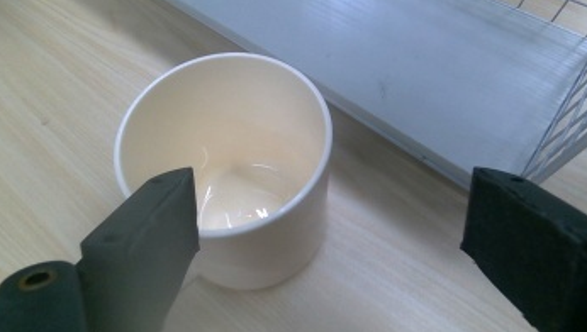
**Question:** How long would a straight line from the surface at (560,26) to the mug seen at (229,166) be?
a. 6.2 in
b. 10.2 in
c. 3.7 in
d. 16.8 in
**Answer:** b

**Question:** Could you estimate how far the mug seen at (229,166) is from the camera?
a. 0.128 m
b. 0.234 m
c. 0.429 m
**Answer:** b

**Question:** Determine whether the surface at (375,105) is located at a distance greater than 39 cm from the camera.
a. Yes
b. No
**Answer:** b

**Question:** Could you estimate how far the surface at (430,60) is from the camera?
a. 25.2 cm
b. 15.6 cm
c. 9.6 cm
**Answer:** a

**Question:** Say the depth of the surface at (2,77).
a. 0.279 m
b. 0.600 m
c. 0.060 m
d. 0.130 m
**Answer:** a

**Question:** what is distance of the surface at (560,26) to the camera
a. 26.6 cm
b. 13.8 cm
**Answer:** a

